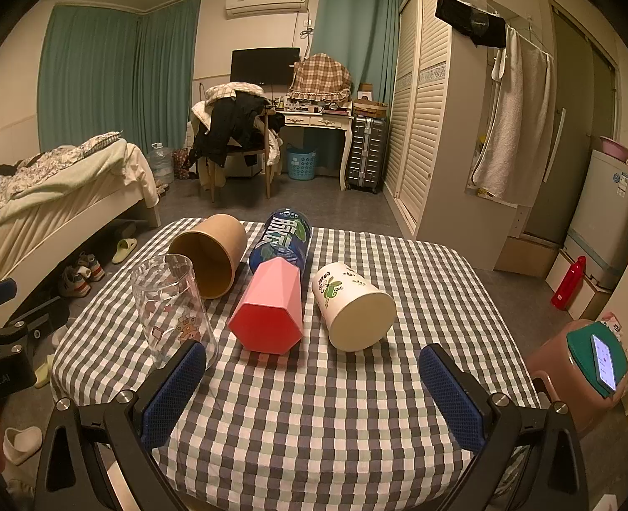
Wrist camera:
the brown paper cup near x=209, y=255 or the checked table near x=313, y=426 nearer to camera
the checked table
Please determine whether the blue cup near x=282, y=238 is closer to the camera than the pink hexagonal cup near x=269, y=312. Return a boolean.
false
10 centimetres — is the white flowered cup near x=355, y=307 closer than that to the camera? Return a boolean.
false
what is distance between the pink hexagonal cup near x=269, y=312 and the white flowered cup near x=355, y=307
~7.4 centimetres
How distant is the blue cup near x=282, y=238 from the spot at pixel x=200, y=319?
~14.0 centimetres
